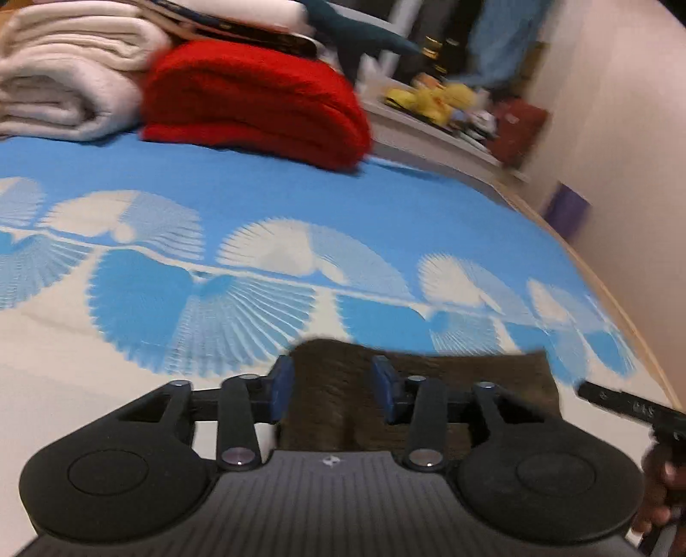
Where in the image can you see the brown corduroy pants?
[457,366]

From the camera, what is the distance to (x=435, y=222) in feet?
2.218

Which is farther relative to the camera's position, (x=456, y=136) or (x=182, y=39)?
(x=456, y=136)

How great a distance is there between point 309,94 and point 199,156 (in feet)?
0.828

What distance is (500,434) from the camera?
63 mm

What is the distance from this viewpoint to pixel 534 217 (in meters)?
1.068

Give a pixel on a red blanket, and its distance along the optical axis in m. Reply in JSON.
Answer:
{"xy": [257, 103], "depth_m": 0.557}

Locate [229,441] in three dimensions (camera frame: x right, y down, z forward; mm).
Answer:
(-24, 35, 64)

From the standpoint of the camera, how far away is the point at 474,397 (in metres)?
0.087

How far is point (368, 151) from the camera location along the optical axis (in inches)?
27.81

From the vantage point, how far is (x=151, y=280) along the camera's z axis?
0.294m

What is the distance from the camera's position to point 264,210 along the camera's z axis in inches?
18.80

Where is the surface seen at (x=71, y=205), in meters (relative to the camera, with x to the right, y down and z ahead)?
(-0.372, -0.118, 0.327)

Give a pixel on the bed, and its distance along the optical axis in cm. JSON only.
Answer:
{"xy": [300, 193], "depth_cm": 56.2}

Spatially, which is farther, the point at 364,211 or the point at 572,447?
the point at 364,211

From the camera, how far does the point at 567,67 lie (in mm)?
945

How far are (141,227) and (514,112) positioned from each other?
1.553 meters

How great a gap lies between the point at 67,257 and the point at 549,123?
1691 mm

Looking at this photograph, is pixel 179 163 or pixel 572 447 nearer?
pixel 572 447

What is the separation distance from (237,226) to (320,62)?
499mm
